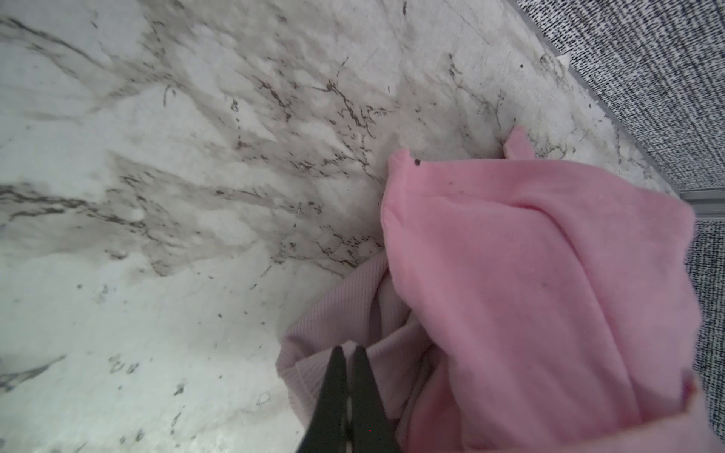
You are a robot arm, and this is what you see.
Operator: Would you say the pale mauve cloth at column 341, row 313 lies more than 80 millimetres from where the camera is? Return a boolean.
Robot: true
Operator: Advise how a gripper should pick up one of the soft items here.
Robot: Pinch a raised fold, then lift gently.
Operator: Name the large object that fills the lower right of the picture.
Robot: It is a crumpled pink cloth.
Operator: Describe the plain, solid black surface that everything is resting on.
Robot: The surface is not plain black; it is a pale marble pattern with grey and brown veins.
